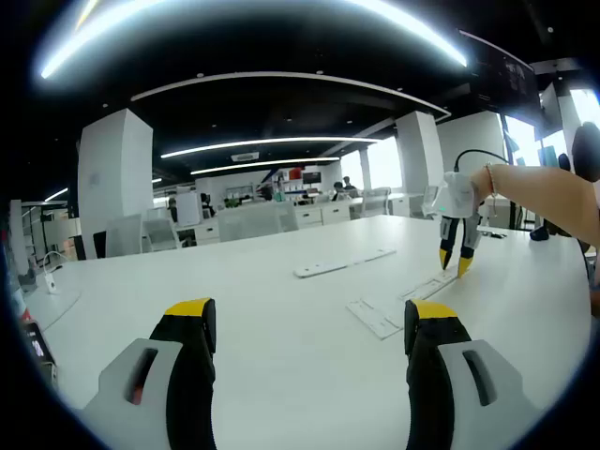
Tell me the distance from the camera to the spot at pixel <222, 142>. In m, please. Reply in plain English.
Maybe 4.524 meters.
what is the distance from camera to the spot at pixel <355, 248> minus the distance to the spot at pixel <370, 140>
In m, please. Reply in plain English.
Estimated -4.533 meters.
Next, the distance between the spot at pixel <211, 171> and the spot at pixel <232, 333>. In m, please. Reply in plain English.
Just about 5.790 meters.
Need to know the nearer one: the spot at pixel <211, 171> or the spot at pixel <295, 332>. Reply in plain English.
Should be the spot at pixel <295, 332>.
